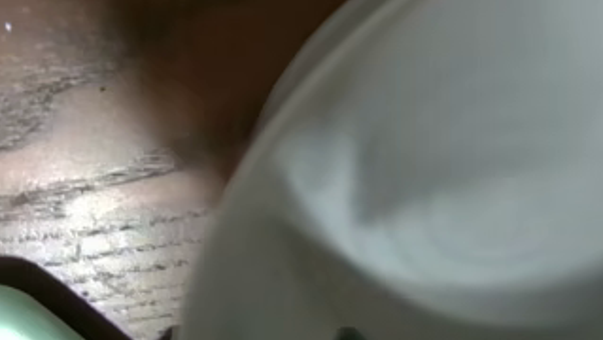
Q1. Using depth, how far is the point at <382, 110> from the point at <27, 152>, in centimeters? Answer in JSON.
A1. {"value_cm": 6.2}

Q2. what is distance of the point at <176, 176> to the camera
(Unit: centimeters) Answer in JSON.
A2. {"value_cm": 11.2}

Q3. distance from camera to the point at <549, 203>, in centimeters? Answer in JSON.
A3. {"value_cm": 11.2}

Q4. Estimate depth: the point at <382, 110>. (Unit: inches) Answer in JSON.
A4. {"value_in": 4.0}

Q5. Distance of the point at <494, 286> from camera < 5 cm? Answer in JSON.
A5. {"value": false}

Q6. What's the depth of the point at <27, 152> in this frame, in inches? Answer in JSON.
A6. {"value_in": 4.1}

